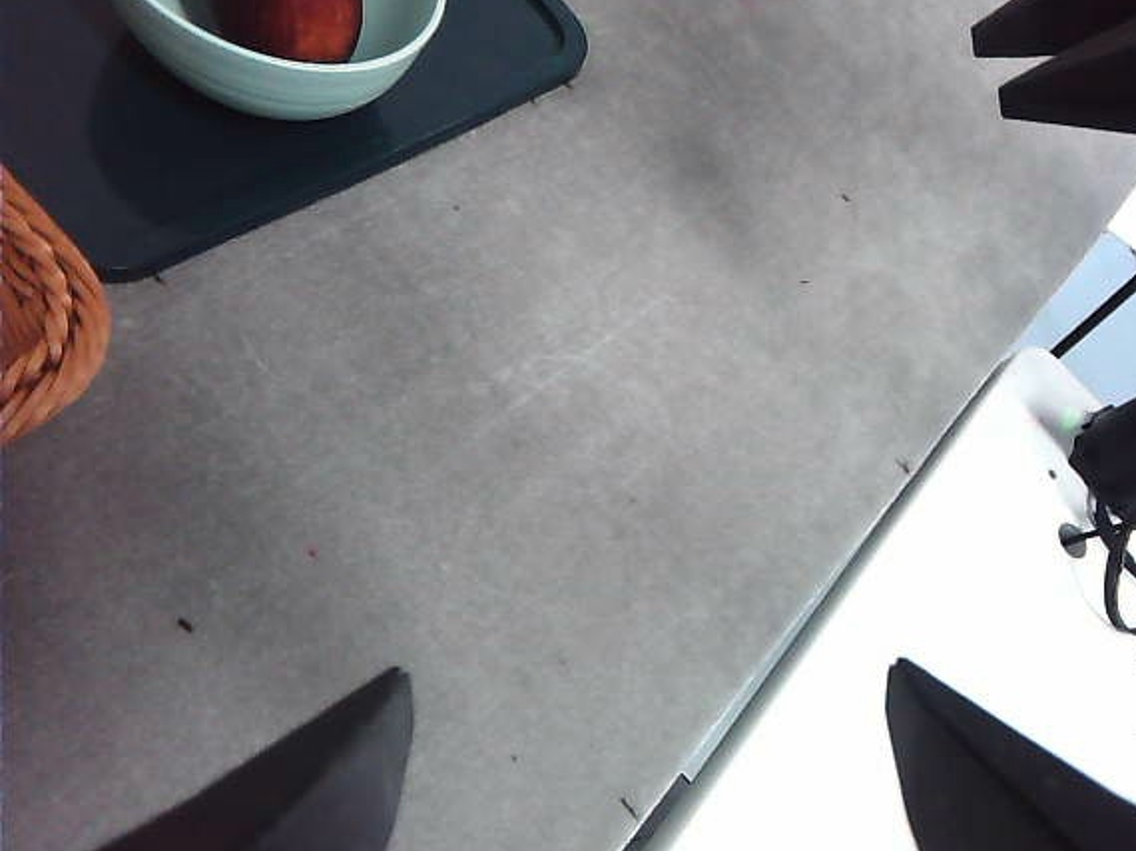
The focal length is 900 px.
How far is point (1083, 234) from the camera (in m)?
0.605
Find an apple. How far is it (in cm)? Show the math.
Pixel: (307, 26)
Opposite edges: (220, 27), (359, 27)
Span in the image = 359 - 220 = 139 px
True span ~ 5.1 cm
Distance from the camera = focal length * true span / span in the image = 900 * 5.1 / 139 = 33.0 cm
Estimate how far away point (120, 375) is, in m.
0.297
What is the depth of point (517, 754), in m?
0.312
